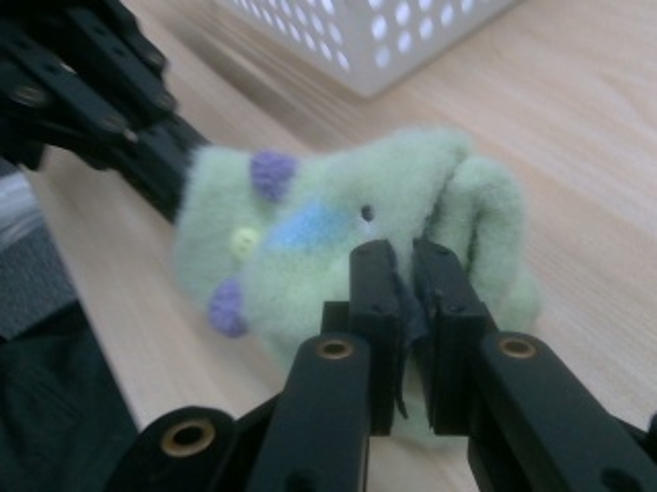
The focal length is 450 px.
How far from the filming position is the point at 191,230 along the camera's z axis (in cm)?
15.8

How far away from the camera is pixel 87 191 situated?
9.91 inches

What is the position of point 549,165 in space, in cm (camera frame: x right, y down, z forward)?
(9.8, -3.6, 19.1)

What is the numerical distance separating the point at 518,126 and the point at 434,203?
13.7cm

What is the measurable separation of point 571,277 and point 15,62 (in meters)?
0.207

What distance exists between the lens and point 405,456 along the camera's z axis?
0.465 ft

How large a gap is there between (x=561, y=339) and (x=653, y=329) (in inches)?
1.20

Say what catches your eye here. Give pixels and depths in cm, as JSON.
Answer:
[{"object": "sock", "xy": [333, 232], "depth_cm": 10.2}]

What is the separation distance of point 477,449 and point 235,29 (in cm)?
31.8

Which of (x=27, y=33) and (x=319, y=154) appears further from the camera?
(x=319, y=154)

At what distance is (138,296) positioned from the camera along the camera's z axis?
0.204m

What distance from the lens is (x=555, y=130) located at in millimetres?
201

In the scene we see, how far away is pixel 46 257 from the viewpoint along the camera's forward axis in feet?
3.800

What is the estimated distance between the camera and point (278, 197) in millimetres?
124

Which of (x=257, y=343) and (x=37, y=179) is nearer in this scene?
(x=257, y=343)

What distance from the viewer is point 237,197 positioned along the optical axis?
0.458ft

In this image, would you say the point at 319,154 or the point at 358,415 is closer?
the point at 358,415

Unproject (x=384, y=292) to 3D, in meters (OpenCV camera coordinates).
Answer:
(0.010, 0.008, 0.077)
